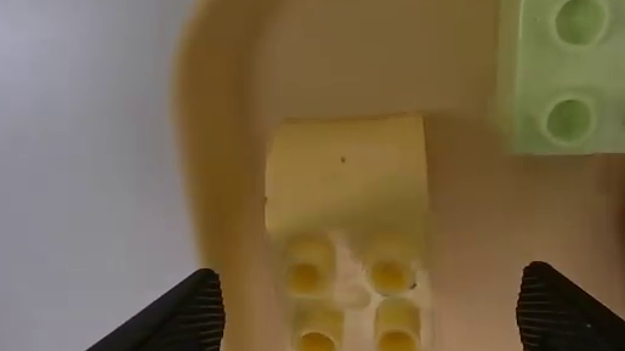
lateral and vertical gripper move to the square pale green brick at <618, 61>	41 millimeters right, then 47 millimeters up
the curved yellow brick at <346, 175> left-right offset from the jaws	5 millimeters left
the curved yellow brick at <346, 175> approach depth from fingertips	7 millimeters
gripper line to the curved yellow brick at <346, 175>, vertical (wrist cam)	23 millimeters up
